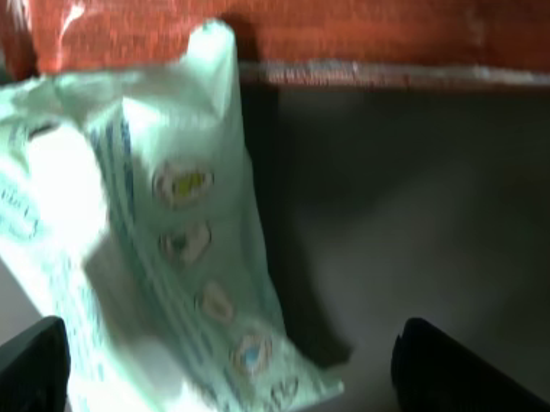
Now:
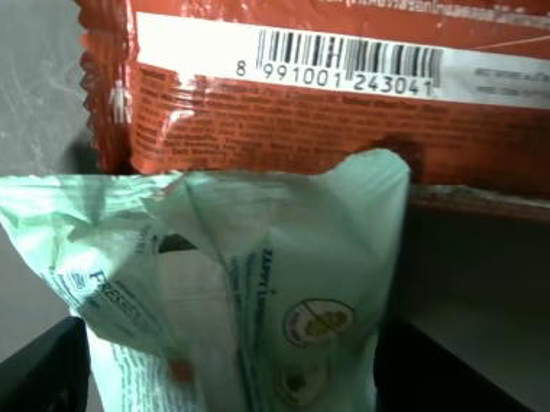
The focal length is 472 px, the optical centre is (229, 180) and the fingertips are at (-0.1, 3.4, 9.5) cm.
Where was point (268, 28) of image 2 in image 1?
out of view
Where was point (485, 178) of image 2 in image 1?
[345, 50]
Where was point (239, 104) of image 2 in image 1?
out of view
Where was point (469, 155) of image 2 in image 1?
[328, 30]
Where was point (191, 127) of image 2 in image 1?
[85, 25]
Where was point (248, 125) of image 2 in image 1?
[135, 17]
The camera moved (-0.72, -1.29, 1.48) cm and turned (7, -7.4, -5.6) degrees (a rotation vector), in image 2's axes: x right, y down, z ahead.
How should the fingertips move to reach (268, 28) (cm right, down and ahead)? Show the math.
Same point in image 1: out of view, so can't triangulate
Estimated depth: about 7.9 cm
Right of the camera = (x - centre x) * depth / focal length = (268 - 229) * 7.9 / 472 = 0.7 cm
Down from the camera = (y - centre y) * depth / focal length = (28 - 180) * 7.9 / 472 = -2.5 cm
Offset = (right, down, depth) - fingertips = (0.7, -2.5, 7.9) - (-0.1, 3.4, 9.5) = (0.8, -5.9, -1.6) cm
Between the fingers? no
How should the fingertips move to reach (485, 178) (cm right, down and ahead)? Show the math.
Same point in image 1: (345, 50)
Lens distortion: small
Without the rotation = (345, 50) rotated by (-7, 7.4, 5.6) degrees = (418, 121)
Disparity in x = 418 - 485 = -67 px
Pixels from centre = 418 - 229 = 189 px
Depth = (focal length * move right - pixels from centre * move ahead) / disparity = (472 * (-0.72) - 189 * 1.48) / (-67) = (-339.84 - 279.72) / (-67) = -619.56 / (-67) = 9.2 cm
Right of the camera = (x - centre x) * depth / focal length = (485 - 229) * 9.2 / 472 = 5.0 cm
Down from the camera = (y - centre y) * depth / focal length = (178 - 180) * 9.2 / 472 = 0.0 cm
Offset = (right, down, depth) - fingertips = (5.0, 0.0, 9.2) - (-0.1, 3.4, 9.5) = (5.1, -3.4, -0.3) cm
Between the fingers? no
